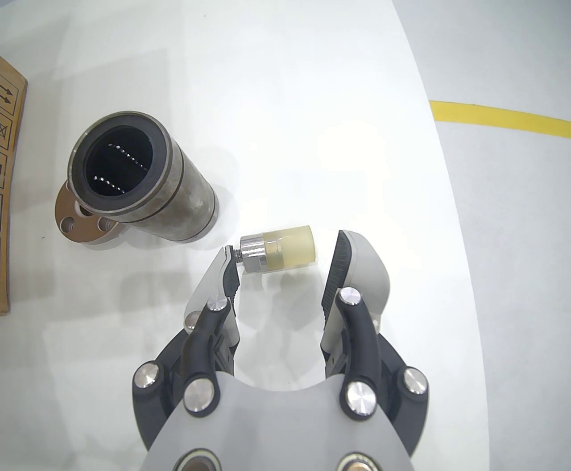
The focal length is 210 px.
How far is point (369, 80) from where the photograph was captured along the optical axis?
0.18 metres

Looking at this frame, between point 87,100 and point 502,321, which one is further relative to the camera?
point 502,321

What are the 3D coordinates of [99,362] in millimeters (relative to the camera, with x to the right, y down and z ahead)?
(-135, 90, 155)

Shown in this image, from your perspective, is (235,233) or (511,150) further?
(511,150)

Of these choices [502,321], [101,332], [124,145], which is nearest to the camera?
[124,145]

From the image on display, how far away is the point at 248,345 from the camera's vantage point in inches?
6.06

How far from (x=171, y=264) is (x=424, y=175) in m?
0.20

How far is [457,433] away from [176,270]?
223 millimetres

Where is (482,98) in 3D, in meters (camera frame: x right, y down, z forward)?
(0.867, -0.614, 0.882)

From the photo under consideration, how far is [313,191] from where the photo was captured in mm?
168

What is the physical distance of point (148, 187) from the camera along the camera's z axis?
0.10m

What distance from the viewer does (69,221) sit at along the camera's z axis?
0.484ft

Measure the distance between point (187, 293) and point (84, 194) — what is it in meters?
0.09

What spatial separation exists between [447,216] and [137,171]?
0.22 m

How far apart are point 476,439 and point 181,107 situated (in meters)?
0.33

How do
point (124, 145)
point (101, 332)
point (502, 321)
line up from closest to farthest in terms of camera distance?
point (124, 145) → point (101, 332) → point (502, 321)

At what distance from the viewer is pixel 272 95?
0.598ft

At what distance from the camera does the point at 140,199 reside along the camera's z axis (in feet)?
0.31

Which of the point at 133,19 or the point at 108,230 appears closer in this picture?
the point at 108,230

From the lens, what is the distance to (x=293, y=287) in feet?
0.52

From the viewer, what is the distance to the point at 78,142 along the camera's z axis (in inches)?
3.99

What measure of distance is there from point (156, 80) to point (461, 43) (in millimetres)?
1467

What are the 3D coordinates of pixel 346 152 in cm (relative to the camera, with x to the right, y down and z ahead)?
(5.0, -6.7, 17.2)
